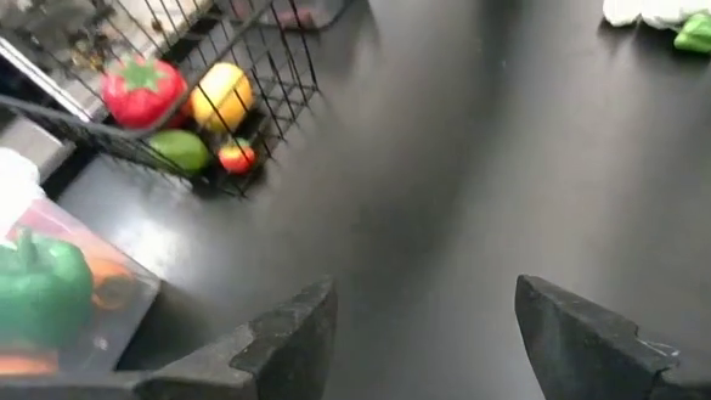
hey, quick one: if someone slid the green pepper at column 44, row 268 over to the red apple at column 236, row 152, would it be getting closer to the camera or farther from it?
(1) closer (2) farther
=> (2)
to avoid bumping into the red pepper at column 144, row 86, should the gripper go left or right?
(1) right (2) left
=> (1)
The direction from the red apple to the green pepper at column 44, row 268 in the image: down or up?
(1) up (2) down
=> (2)
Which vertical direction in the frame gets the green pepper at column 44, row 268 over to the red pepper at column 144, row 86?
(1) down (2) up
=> (2)
